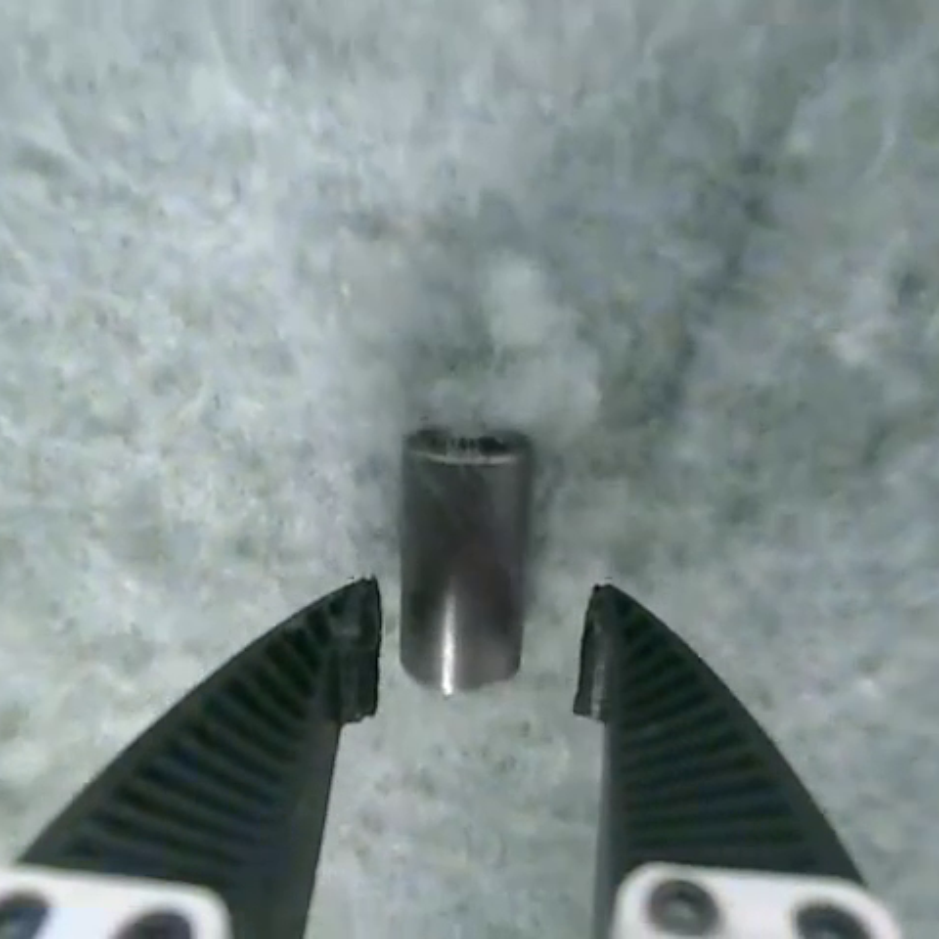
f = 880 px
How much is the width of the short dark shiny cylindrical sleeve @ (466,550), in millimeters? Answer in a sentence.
Width-wise, the short dark shiny cylindrical sleeve @ (466,550) comes in at 18 millimeters.
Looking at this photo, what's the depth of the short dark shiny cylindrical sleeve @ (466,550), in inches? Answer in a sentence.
The camera sees the short dark shiny cylindrical sleeve @ (466,550) at a depth of 5 inches.
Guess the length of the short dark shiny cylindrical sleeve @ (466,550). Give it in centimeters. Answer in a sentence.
The maximum extent of the short dark shiny cylindrical sleeve @ (466,550) is roughly 4 centimeters.
